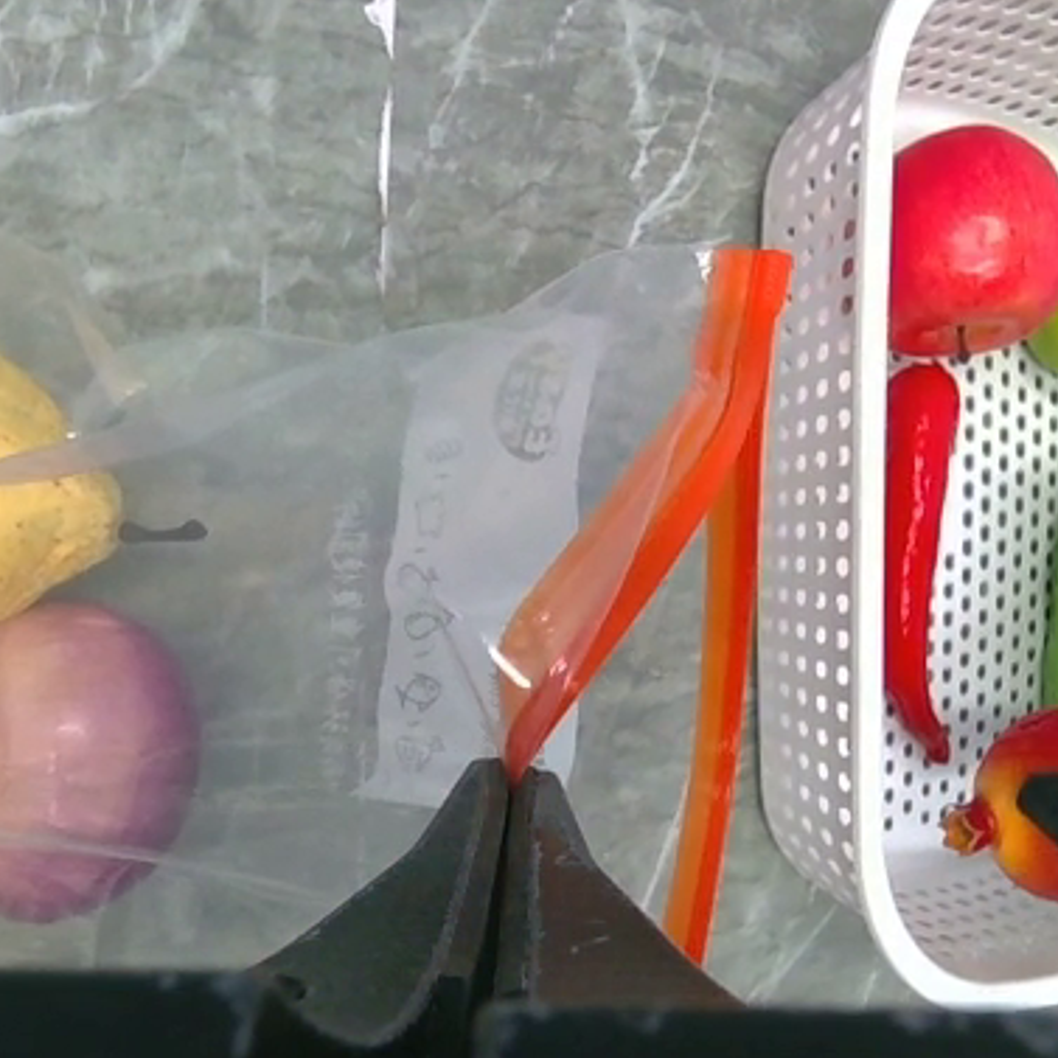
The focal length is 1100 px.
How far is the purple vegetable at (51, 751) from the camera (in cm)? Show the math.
Real size ~ 7.5 cm
Edges: (10, 620), (99, 904)
Size in the image = sqrt((99 - 10)**2 + (904 - 620)**2) = 298 px
Distance = focal length * real size / size in the image = 1100 * 7.5 / 298 = 27.7 cm
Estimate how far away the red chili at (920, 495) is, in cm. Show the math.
Real size ~ 14.4 cm
Edges: (915, 736), (924, 365)
Size in the image = sqrt((924 - 915)**2 + (736 - 365)**2) = 371 px
Distance = focal length * real size / size in the image = 1100 * 14.4 / 371 = 42.7 cm
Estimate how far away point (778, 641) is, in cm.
39.3
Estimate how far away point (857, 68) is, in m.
0.345
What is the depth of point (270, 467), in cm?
32.8
